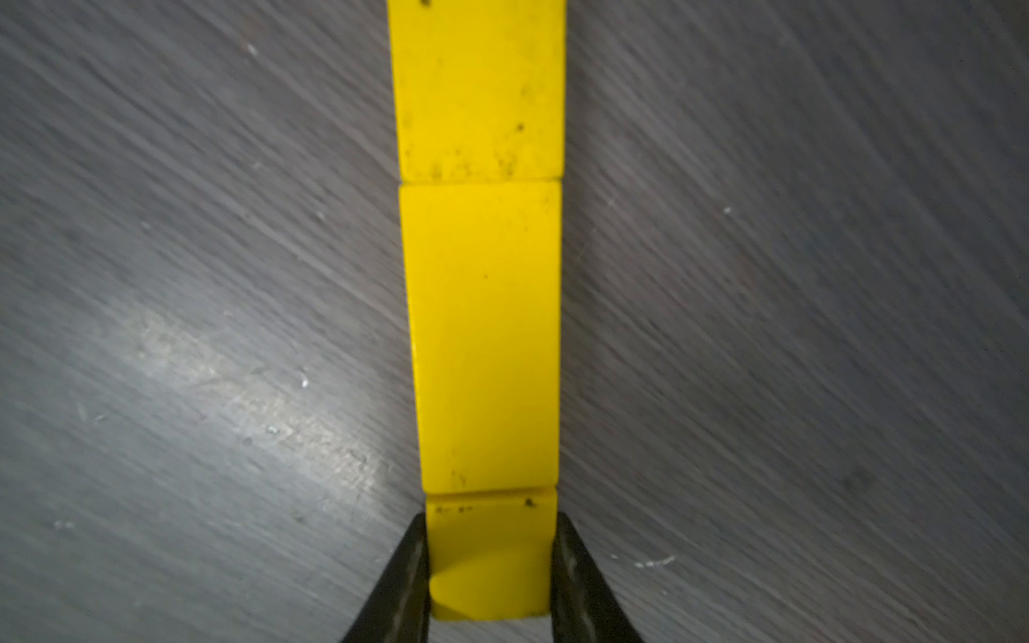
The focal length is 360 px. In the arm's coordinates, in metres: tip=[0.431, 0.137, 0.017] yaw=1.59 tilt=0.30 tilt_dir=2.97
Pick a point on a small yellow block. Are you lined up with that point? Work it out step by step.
Small yellow block: pixel (491, 532)
Going straight down, the gripper lands at: (501, 529)
Error right in the picture ≈ -0.003 m
Error up in the picture ≈ 0.010 m
Picture right, in the arm's axes = (cos(yaw), sin(yaw)) = (cos(1.59), sin(1.59)) = (-0.019, 1.000)
Picture up, in the arm's axes = (-sin(yaw), cos(yaw)) = (-1.000, -0.019)
Move = error right × picture right + error up × picture up = -0.003 × (-0.019, 1.000) + 0.010 × (-1.000, -0.019) = (-0.010, -0.003) m
Goal = tip + move = (0.431, 0.137) + (-0.010, -0.003) = (0.421, 0.134) m
Length of the move = √((-0.010)² + (-0.003)²) = 0.010 m
Lined up (within 0.02 m)? 0.010 < 0.02, so yes
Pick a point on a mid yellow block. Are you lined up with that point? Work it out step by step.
Mid yellow block: pixel (477, 52)
Going straight down, the gripper lands at: (501, 529)
Error right in the picture ≈ -0.006 m
Error up in the picture ≈ 0.099 m
Picture right, in the arm's axes = (cos(yaw), sin(yaw)) = (cos(1.59), sin(1.59)) = (-0.019, 1.000)
Picture up, in the arm's axes = (-sin(yaw), cos(yaw)) = (-1.000, -0.019)
Move = error right × picture right + error up × picture up = -0.006 × (-0.019, 1.000) + 0.099 × (-1.000, -0.019) = (-0.099, -0.008) m
Goal = tip + move = (0.431, 0.137) + (-0.099, -0.008) = (0.332, 0.129) m
Length of the move = √((-0.099)² + (-0.008)²) = 0.099 m
Lined up (within 0.02 m)? 0.099 ≥ 0.02, so no
